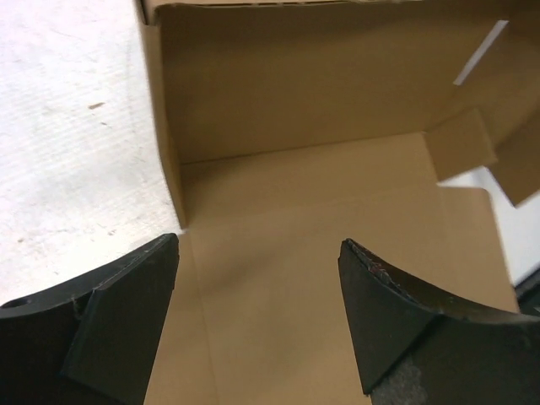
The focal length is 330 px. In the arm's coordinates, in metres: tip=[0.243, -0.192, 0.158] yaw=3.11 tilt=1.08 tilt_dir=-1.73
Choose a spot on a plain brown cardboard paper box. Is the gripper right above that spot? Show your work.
Plain brown cardboard paper box: at (314, 121)
Where the gripper would land: (226, 254)
Gap right in the picture: about 0.062 m
Gap up in the picture: about 0.106 m
Picture right, in the arm's axes = (cos(yaw), sin(yaw)) = (cos(3.11), sin(3.11)) = (-1.000, 0.032)
Picture up, in the arm's axes = (-sin(yaw), cos(yaw)) = (-0.032, -1.000)
Move = gap right * picture right + gap up * picture up = 0.062 * (-1.000, 0.032) + 0.106 * (-0.032, -1.000) = (-0.065, -0.104) m
Goal = tip + move = (0.243, -0.192) + (-0.065, -0.104) = (0.178, -0.296) m
Length of the move = sqrt((-0.065)^2 + (-0.104)^2) = 0.123 m
Lined up (within 0.02 m)? 0.123 >= 0.02, so no
